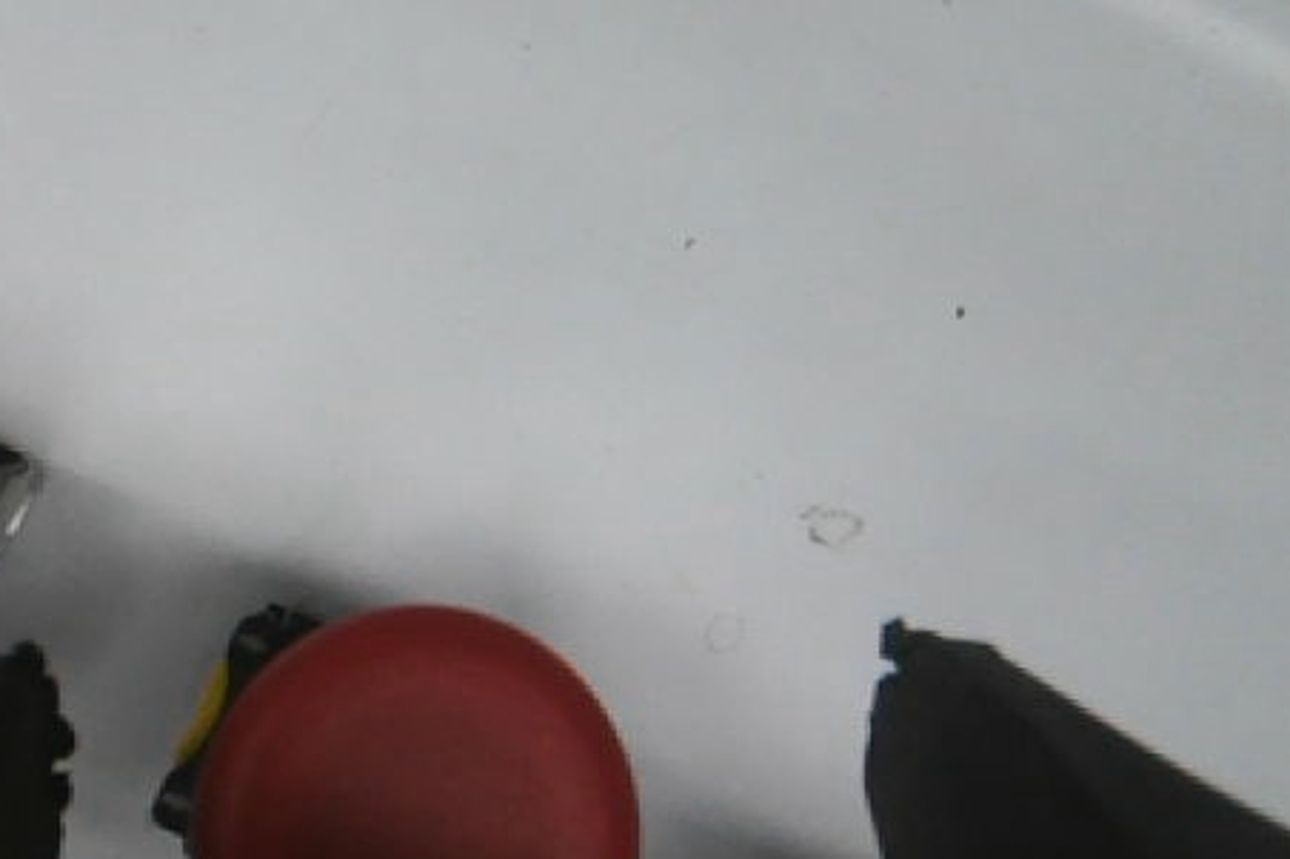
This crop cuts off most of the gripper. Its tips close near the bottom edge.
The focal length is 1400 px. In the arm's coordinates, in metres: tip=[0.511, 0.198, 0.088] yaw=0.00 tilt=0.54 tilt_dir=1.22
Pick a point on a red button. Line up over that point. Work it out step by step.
Red button: at (415, 829)
Going straight down, the gripper lands at: (450, 816)
Gap right in the picture: about -0.003 m
Gap up in the picture: about -0.001 m
Picture right, in the arm's axes = (cos(yaw), sin(yaw)) = (cos(0.00), sin(0.00)) = (1.000, 0.000)
Picture up, in the arm's axes = (-sin(yaw), cos(yaw)) = (0.000, 1.000)
Move = gap right * picture right + gap up * picture up = -0.003 * (1.000, 0.000) + (-0.001) * (0.000, 1.000) = (-0.003, -0.001) m
Goal = tip + move = (0.511, 0.198) + (-0.003, -0.001) = (0.508, 0.197) m
Length of the move = sqrt((-0.003)^2 + (-0.001)^2) = 0.003 m
Already lined up (within 0.02 m)? 0.003 < 0.02, so yes
